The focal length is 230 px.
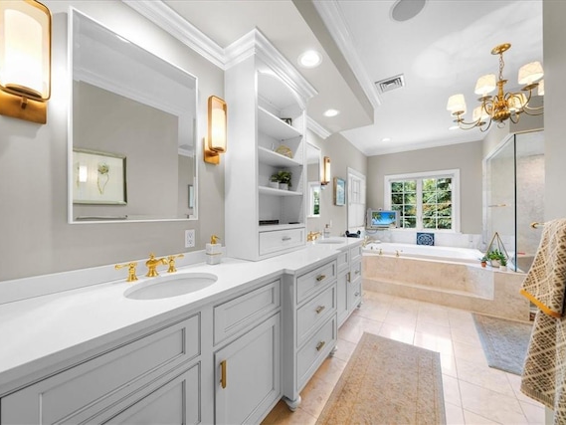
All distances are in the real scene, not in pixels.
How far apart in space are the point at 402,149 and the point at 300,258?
460 centimetres

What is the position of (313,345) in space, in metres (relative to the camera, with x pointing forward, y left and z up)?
(1.58, -0.21, -0.93)

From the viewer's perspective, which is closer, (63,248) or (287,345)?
(63,248)

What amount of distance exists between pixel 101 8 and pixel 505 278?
13.8 feet

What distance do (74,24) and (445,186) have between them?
5814 millimetres

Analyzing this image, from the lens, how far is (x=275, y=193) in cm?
196

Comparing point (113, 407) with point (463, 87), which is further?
point (463, 87)

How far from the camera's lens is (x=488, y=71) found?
95.8 inches

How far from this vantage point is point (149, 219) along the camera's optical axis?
49.4 inches

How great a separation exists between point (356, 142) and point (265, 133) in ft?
10.4

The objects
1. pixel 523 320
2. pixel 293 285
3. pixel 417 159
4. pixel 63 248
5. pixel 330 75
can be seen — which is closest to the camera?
pixel 63 248

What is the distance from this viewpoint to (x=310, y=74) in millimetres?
1956

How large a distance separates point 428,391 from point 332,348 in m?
0.65

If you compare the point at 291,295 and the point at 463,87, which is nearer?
the point at 291,295

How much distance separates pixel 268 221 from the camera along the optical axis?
1.92m

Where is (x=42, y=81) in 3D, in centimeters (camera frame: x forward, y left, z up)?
(85, 95, 52)

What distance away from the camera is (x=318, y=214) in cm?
307

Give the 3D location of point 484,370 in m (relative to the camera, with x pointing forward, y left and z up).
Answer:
(1.78, -1.52, -1.20)

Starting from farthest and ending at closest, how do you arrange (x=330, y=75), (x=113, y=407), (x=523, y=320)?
(x=523, y=320) → (x=330, y=75) → (x=113, y=407)

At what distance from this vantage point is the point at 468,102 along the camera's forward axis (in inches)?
126

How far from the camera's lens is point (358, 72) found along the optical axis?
91.7 inches

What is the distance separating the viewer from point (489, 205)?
3.98 m

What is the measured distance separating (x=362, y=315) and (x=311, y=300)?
58.2 inches
